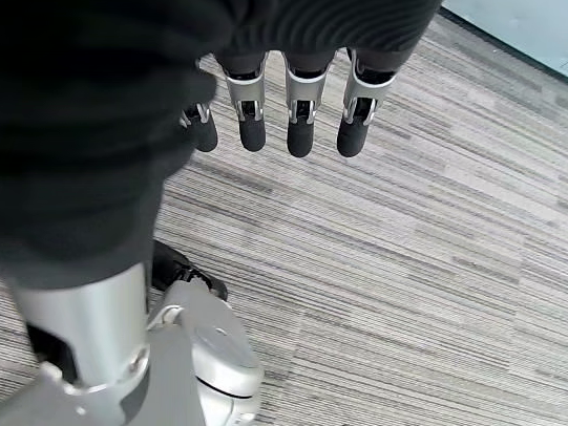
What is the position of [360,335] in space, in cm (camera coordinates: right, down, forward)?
(13.9, 22.1, 58.9)

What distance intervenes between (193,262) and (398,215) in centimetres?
40.7

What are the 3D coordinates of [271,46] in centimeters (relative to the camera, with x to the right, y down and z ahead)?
(-0.3, -3.8, 7.6)

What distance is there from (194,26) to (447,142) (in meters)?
0.780

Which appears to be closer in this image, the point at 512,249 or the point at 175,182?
the point at 175,182

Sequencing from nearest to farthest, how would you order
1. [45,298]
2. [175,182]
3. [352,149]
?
[45,298]
[352,149]
[175,182]

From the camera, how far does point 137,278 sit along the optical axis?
7.5cm

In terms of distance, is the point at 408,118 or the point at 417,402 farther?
the point at 408,118

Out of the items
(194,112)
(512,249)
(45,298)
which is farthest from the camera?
(512,249)

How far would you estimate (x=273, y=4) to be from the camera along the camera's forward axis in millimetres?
64

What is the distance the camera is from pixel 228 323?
363 mm

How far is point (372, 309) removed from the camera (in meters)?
0.606

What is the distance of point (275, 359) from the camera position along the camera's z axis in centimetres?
54.0

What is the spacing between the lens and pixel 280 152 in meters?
0.622

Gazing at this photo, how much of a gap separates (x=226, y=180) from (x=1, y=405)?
1.542 feet

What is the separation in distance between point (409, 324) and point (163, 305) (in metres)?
0.478

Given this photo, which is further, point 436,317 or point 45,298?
point 436,317

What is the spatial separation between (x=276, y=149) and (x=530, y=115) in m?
0.649

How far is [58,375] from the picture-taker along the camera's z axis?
8.1 centimetres

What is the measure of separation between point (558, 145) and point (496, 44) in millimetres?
289

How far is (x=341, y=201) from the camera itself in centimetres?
63.6

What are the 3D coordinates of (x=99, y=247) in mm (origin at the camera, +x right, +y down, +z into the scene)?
(-36, 7, 62)

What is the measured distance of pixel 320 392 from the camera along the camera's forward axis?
0.548 m
